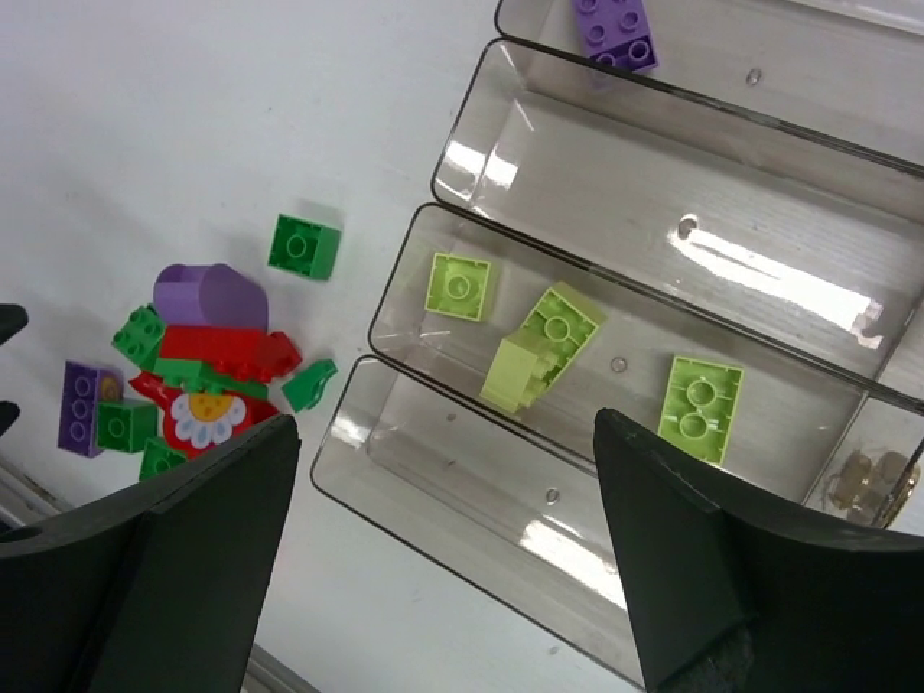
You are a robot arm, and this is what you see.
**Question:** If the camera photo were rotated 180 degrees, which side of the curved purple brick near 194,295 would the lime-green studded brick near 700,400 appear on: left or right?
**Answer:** Left.

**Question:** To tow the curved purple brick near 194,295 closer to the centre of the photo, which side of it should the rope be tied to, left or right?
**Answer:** Right.

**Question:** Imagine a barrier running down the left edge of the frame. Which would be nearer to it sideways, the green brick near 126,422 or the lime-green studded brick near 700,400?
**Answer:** The green brick.

